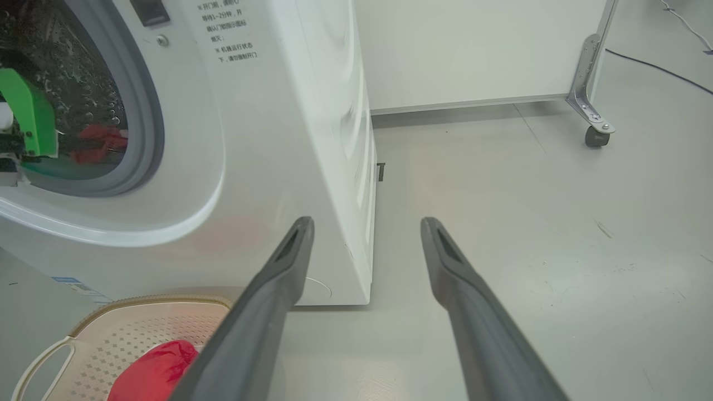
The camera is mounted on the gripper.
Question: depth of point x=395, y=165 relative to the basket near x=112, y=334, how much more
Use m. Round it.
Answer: ~0.34m.

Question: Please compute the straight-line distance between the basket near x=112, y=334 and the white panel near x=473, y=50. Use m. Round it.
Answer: ~0.90m.

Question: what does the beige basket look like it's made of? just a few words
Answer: plastic, by the look of it

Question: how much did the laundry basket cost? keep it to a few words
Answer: can't tell from the photo

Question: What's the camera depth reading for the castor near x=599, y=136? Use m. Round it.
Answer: ~0.63m.

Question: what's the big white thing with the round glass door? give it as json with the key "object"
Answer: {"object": "washing machine"}

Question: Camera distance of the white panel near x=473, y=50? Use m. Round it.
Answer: ~0.66m.

